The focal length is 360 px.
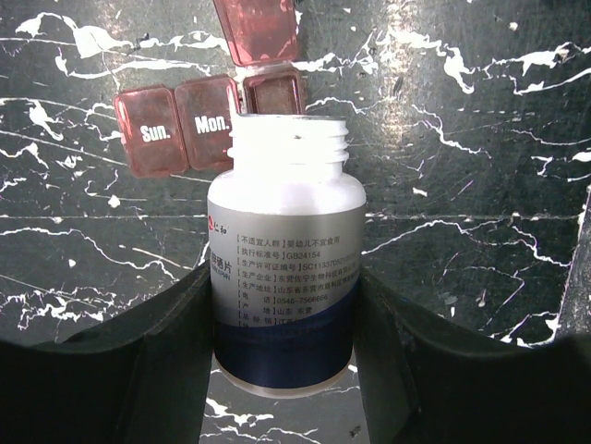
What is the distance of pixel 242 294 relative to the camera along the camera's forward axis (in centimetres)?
10.4

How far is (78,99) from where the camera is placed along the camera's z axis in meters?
0.182

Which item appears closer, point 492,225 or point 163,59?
point 163,59

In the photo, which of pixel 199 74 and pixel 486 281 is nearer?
pixel 199 74

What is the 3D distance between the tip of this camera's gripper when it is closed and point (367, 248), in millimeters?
72

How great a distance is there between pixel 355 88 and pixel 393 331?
0.132m

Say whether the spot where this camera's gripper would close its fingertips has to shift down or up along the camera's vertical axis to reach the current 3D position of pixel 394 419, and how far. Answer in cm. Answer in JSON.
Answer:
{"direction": "down", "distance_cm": 2.7}

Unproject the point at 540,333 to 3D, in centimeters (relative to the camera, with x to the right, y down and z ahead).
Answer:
(15.4, 6.6, 21.8)

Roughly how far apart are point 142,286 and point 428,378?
0.189 meters

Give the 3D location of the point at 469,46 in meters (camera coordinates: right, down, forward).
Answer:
(0.086, -0.085, 0.170)

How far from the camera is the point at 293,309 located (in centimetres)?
10.2

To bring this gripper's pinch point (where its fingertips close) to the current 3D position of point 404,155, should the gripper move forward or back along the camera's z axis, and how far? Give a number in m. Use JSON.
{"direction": "forward", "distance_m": 0.038}

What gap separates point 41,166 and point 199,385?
15.8 centimetres

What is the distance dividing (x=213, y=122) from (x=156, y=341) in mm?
113

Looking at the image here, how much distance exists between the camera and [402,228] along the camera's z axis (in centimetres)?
20.0

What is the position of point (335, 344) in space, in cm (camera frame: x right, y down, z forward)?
(1.5, 3.7, 11.3)

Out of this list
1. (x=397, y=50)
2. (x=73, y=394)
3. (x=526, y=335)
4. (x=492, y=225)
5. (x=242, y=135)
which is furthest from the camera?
(x=526, y=335)

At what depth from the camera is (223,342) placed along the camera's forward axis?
0.116 metres

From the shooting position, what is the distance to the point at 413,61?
0.173 m

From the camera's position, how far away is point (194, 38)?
17.2 centimetres

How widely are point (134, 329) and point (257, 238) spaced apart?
0.120 ft

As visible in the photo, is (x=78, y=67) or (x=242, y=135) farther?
(x=78, y=67)

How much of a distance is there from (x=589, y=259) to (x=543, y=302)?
35 millimetres

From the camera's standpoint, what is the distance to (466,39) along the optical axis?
16.9 cm

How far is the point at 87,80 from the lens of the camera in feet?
0.588

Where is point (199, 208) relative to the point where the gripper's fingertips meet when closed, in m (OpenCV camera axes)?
(-0.047, -0.027, 0.050)

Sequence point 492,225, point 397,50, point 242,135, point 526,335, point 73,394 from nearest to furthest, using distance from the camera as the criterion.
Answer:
point 73,394
point 242,135
point 397,50
point 492,225
point 526,335
